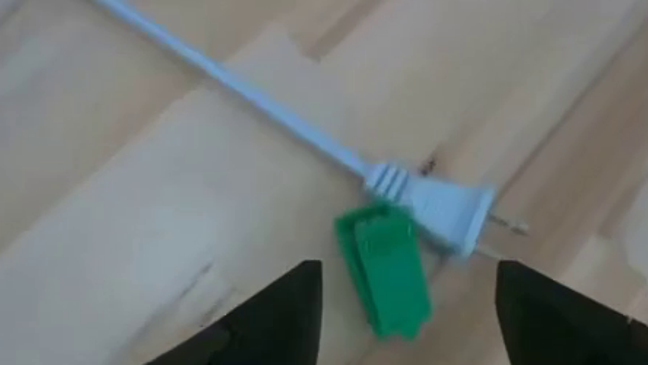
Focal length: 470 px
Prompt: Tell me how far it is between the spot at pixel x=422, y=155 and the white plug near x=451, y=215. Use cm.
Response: 2.6

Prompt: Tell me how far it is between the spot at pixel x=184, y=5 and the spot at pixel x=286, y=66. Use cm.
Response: 3.8

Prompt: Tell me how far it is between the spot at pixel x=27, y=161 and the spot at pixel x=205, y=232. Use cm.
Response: 5.5

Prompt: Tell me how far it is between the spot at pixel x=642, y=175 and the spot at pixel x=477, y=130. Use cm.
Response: 6.7

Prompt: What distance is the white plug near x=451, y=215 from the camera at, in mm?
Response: 142

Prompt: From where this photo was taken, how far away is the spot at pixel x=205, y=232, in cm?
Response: 14.7

